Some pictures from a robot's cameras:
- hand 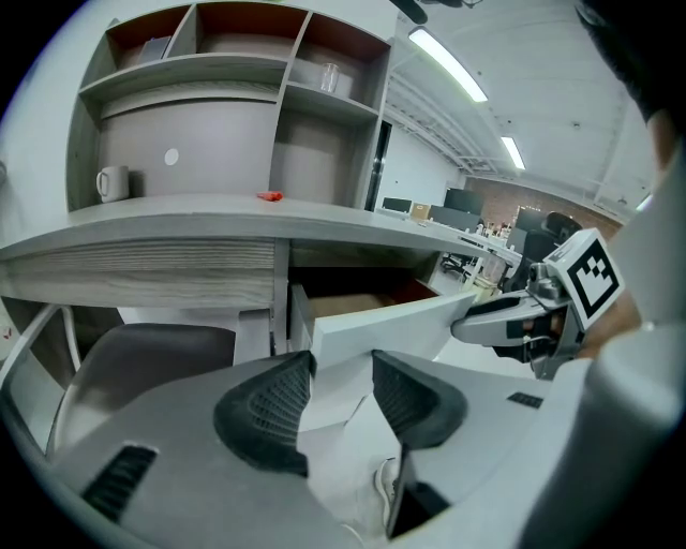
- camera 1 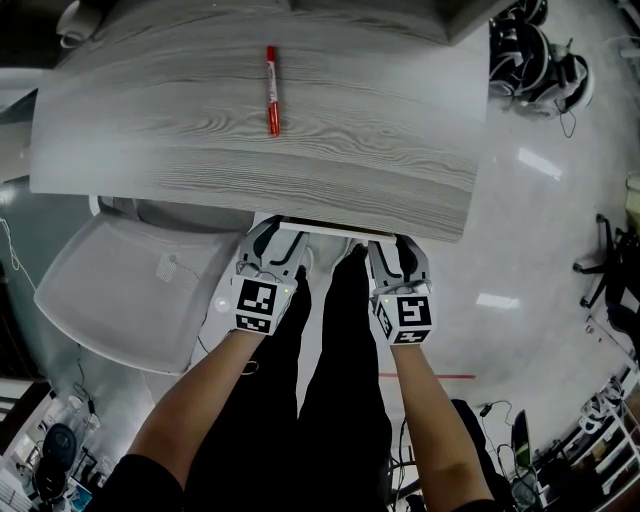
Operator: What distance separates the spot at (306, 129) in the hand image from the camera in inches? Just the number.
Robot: 14.7
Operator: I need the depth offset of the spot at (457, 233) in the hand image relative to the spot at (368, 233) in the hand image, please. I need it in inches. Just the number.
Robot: 69.2
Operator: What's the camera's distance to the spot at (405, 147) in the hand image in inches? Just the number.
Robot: 116.2
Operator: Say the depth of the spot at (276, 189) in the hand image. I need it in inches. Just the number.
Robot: 16.7
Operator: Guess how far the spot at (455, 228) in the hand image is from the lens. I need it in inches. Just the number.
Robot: 75.1
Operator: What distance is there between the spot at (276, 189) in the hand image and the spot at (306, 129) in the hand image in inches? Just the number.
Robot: 8.0
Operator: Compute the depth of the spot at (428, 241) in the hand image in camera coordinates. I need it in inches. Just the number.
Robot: 4.8
